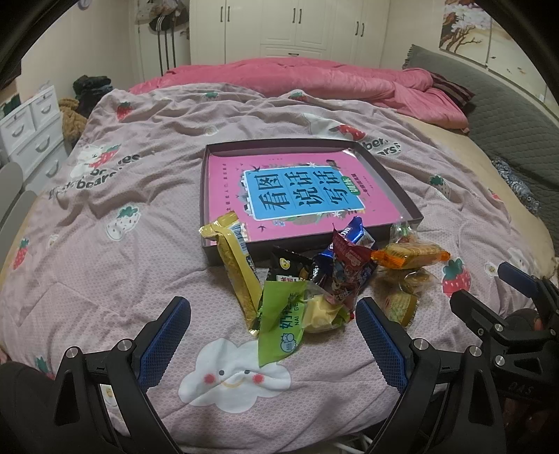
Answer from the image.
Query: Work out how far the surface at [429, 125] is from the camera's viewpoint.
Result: Approximately 780 millimeters.
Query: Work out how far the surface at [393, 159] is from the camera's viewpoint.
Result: Approximately 378 millimeters.
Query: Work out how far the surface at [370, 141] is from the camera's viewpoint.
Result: Approximately 420 millimeters.
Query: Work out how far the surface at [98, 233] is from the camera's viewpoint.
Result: Approximately 236 millimeters.
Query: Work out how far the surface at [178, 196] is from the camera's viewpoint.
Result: Approximately 292 millimeters.
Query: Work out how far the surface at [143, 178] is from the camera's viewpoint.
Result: Approximately 291 millimeters.
